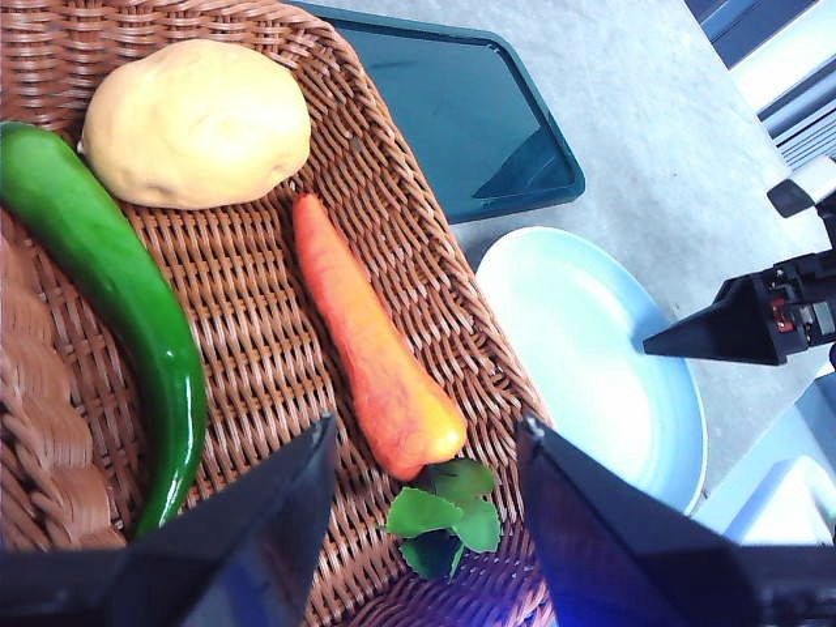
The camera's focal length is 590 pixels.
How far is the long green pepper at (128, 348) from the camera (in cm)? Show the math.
Real size ≈ 14.5 cm
Edge pixels: (40, 128), (186, 492)
Size in pixels = √((186 − 40)² + (492 − 128)²) = 392 px
Depth = focal length × real size / size in pixels = 590 × 14.5 / 392 = 21.8 cm
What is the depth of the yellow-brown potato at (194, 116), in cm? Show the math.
Real size ≈ 6.8 cm
Edge pixels: (194, 39), (194, 209)
Size in pixels = 209 − 39 = 170 px
Depth = focal length × real size / size in pixels = 590 × 6.8 / 170 = 23.6 cm
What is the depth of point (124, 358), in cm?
23.1
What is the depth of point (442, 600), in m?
0.224
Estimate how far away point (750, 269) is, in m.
0.639
